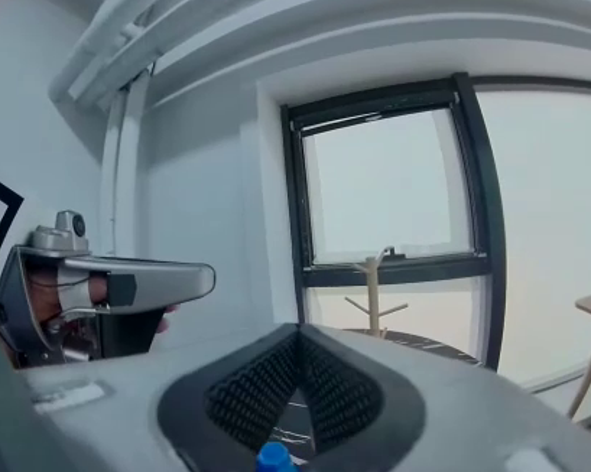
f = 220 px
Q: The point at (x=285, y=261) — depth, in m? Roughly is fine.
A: 0.96
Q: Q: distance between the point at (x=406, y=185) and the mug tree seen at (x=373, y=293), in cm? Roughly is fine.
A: 74
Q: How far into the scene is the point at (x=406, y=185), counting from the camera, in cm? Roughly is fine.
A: 96
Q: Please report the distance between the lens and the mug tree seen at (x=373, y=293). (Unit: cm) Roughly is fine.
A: 43
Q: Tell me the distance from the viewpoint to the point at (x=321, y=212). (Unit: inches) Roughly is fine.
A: 44
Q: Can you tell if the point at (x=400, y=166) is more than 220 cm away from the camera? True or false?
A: false
